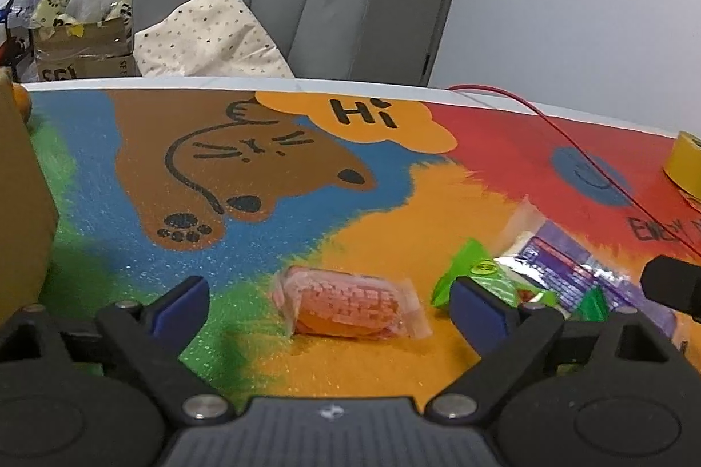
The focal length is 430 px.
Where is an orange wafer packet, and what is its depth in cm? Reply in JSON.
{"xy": [349, 308], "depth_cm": 17.3}
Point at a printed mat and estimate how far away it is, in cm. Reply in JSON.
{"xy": [278, 166], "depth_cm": 27.7}
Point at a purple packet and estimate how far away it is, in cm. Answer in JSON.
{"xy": [564, 263], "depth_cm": 19.7}
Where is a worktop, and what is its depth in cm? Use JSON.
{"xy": [392, 371], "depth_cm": 17.1}
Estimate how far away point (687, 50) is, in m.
0.66
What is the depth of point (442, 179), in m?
0.30
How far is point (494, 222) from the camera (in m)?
0.27
